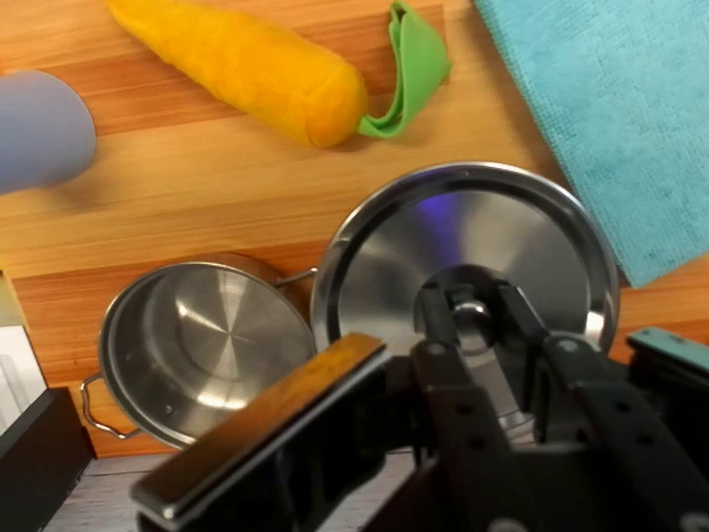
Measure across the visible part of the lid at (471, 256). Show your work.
Physical span: about 9.6 cm
Edge pixels: (322, 259), (612, 255)
Span in pixels = sqrt((612 - 322)^2 + (259 - 255)^2) = 290 px
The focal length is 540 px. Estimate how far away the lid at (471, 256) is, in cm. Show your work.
Distance from the camera = focal length * physical span / span in pixels = 540 * 9.6 / 290 = 17.9 cm
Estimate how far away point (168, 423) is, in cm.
26.7
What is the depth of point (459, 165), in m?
0.17
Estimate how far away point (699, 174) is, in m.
0.22
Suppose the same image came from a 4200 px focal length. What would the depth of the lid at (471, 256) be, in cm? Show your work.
Distance from the camera = focal length * physical span / span in pixels = 4200 * 9.6 / 290 = 139.0 cm
